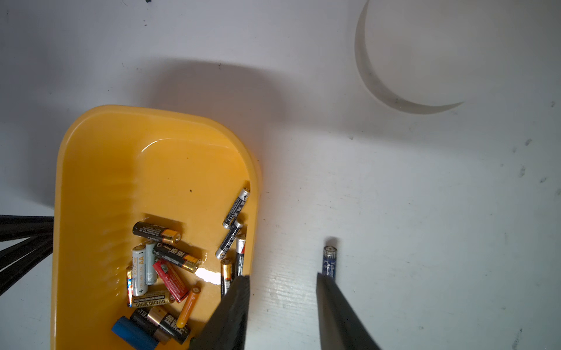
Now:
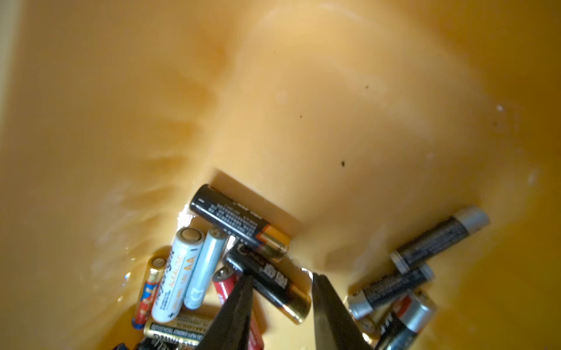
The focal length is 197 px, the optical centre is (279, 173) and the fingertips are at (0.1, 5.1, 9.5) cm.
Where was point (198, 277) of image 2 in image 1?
[148, 266]
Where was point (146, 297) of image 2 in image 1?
[129, 286]
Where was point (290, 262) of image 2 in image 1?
[184, 243]
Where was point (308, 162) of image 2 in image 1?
[177, 195]
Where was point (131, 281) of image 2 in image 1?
[120, 280]
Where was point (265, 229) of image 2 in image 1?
[164, 231]
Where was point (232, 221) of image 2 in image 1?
[149, 232]
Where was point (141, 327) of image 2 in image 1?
[131, 304]
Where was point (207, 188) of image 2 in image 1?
[139, 222]
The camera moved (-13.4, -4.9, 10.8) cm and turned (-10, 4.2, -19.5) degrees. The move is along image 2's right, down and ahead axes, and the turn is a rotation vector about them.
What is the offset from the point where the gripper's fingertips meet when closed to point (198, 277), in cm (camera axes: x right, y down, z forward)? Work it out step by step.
Same point in image 1: (148, 266)
Lens distortion: small
Corrected for the turn = (148, 266) rotated by (10, -4.2, 19.5) degrees = (114, 181)
Shift in y = 181 - 277 = -96 px
Pixels from centre = 181 - 173 = 8 px
Depth = (focal length · move down - pixels from centre · move ahead) / shift = (197 · (-4.9) - 8 · 10.8) / (-96) = (-965.3 - 86.4) / (-96) = -1051.7 / (-96) = 11.0 cm
Right of the camera ≈ -4.5 cm
Down from the camera ≈ 5.4 cm
From the fingertips = (right, down, depth) - fingertips = (-4.5, 5.4, 11.0) - (0.1, 5.1, 9.5) = (-4.6, 0.3, 1.5) cm
Would closing now pinch that exact spot? maybe
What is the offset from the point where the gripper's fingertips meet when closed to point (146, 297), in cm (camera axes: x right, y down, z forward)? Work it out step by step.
Same point in image 1: (129, 286)
Lens distortion: small
Corrected for the turn = (129, 286) rotated by (10, -4.2, 19.5) degrees = (91, 193)
Shift in y = 193 - 297 = -104 px
Pixels from centre = 193 - 173 = 20 px
Depth = (focal length · move down - pixels from centre · move ahead) / shift = (197 · (-4.9) - 20 · 10.8) / (-104) = (-965.3 - 216) / (-104) = -1181.3 / (-104) = 11.4 cm
Right of the camera ≈ -7.8 cm
Down from the camera ≈ 6.7 cm
From the fingertips = (right, down, depth) - fingertips = (-7.8, 6.7, 11.4) - (0.1, 5.1, 9.5) = (-7.9, 1.6, 1.9) cm
Would closing now pinch that exact spot? no
